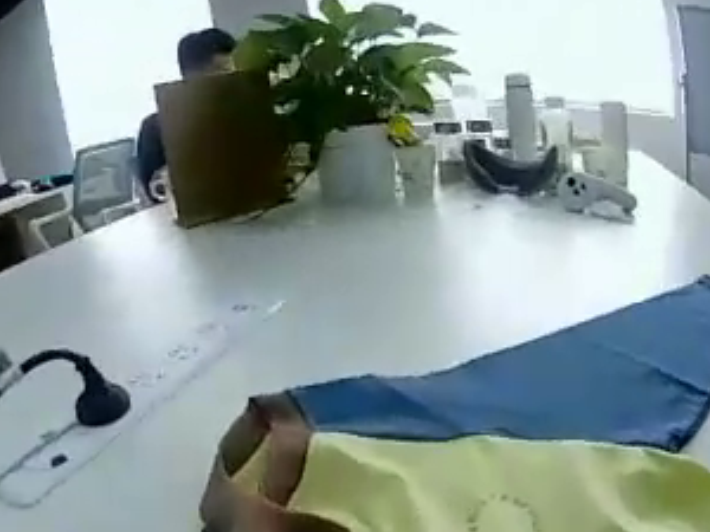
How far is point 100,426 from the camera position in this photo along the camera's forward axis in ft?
0.862

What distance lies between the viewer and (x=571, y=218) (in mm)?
670

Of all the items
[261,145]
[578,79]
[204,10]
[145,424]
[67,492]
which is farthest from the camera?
[204,10]

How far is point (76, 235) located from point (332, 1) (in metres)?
2.274

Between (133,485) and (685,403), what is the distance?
1.052 ft

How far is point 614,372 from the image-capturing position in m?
0.287

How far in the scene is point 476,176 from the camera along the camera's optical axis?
855 millimetres

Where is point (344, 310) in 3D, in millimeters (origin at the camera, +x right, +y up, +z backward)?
(-9, -37, -409)

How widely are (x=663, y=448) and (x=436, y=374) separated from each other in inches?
5.76

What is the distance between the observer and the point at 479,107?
5.612ft

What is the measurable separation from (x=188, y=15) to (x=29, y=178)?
94.19 inches

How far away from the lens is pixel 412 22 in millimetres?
783

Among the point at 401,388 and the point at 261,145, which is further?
the point at 261,145

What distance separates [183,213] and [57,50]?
367.3 centimetres

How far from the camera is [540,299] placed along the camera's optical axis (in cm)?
40.9

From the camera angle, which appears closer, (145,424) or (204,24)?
(145,424)

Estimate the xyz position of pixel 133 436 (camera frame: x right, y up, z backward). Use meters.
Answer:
(-0.128, -0.097, -0.255)

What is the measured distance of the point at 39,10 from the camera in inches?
126.26

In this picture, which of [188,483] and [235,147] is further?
[235,147]

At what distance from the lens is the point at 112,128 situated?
3.316 m

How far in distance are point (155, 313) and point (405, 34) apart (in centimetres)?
63.4

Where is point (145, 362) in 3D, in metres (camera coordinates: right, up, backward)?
(-0.157, -0.071, -0.344)

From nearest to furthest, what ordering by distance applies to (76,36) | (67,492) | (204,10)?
(67,492), (204,10), (76,36)
